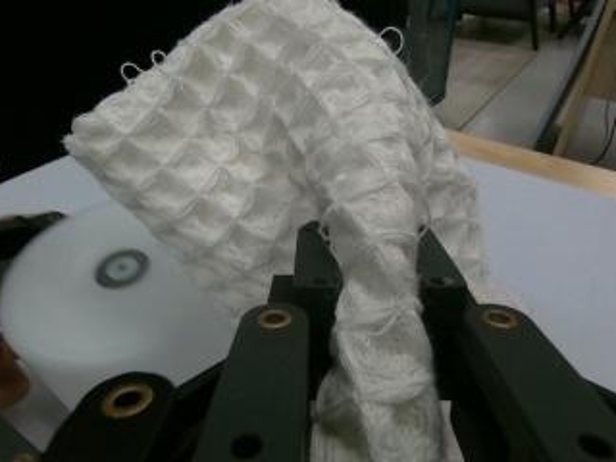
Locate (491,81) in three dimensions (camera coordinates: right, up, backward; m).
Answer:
(1.088, 0.883, -2.412)

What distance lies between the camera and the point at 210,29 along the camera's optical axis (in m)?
0.120

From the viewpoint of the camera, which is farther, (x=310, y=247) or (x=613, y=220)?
(x=613, y=220)

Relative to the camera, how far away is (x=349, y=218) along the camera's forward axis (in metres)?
0.077

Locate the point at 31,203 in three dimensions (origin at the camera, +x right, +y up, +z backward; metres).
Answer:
(-0.271, 0.027, -0.422)

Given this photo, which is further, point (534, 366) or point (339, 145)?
point (339, 145)

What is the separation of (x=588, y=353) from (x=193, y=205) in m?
0.261

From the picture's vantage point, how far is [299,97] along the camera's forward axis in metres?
0.101

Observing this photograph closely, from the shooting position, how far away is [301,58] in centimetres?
10.6

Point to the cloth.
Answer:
(307, 193)

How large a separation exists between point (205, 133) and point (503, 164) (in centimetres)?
40.2

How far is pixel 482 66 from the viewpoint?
2628mm

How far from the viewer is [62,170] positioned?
1.543ft

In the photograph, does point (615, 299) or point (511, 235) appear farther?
point (511, 235)

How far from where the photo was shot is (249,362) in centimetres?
6.1

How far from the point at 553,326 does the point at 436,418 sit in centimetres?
24.7

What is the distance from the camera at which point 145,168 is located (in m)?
0.115

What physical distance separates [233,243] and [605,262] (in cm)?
31.3
